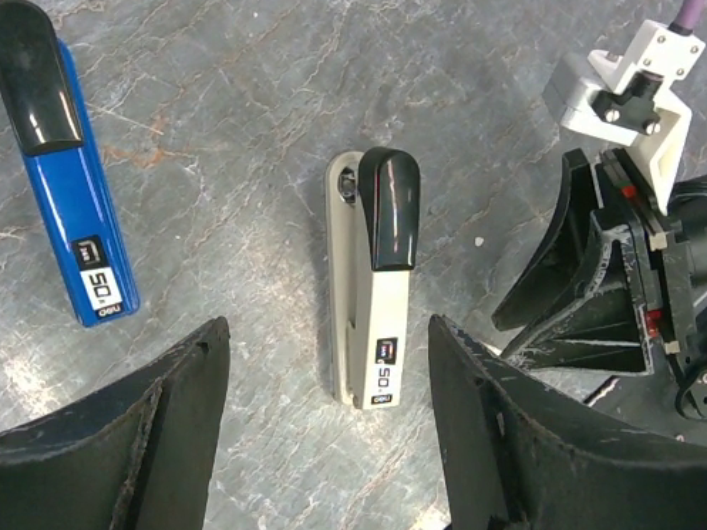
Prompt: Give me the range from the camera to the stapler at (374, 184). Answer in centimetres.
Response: It's roughly 28.7cm from the lens.

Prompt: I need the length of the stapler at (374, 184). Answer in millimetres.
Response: It's about 143mm long.

